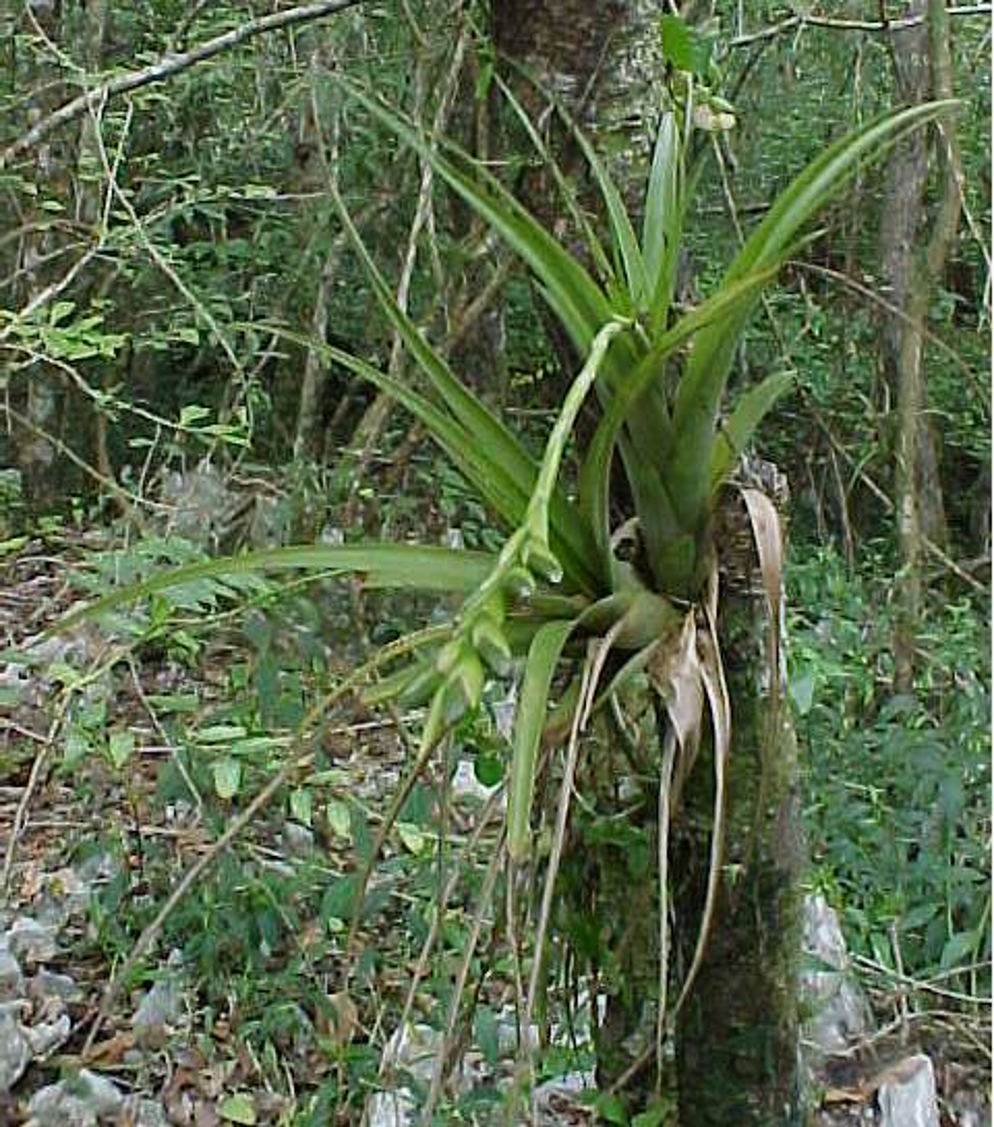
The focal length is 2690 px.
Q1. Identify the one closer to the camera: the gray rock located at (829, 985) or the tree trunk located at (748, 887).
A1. the tree trunk

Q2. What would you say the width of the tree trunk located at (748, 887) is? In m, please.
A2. roughly 0.12 metres

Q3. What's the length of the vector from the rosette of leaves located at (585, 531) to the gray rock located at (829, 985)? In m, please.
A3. roughly 1.35 metres

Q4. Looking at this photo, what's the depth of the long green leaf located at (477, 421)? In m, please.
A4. roughly 2.54 metres

